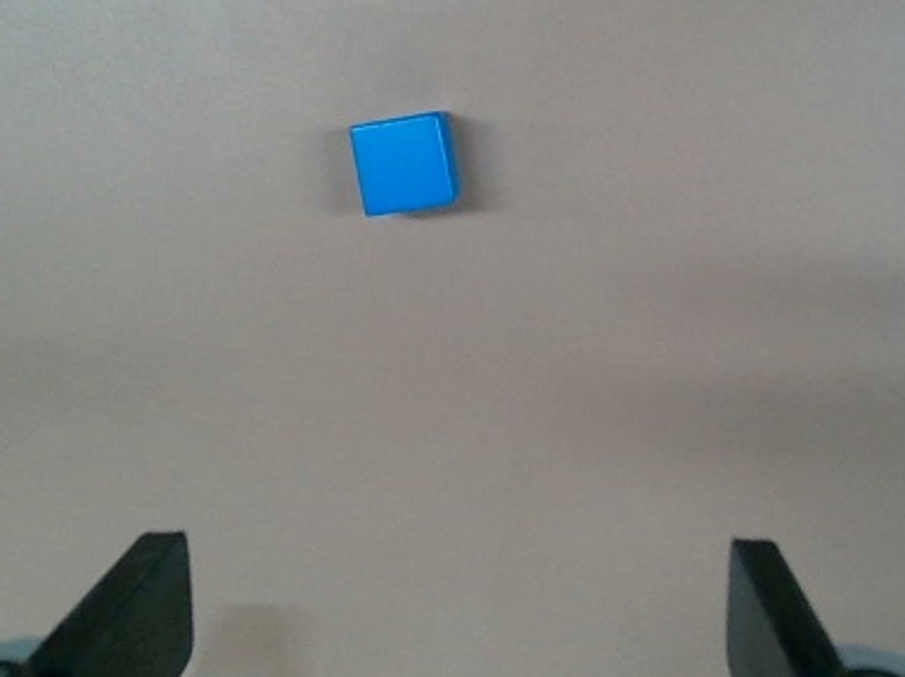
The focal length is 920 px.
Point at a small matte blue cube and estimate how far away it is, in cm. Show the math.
Location: (406, 155)
Edges: (359, 173), (454, 156)
Size in the image = √((454 − 359)² + (173 − 156)²) = 97 px
Physical size ≈ 5.2 cm
Distance from the camera = focal length × physical size / size in the image = 920 × 5.2 / 97 = 49.3 cm
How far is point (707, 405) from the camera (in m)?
0.561
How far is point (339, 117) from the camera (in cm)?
53.9
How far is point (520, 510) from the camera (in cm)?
57.2
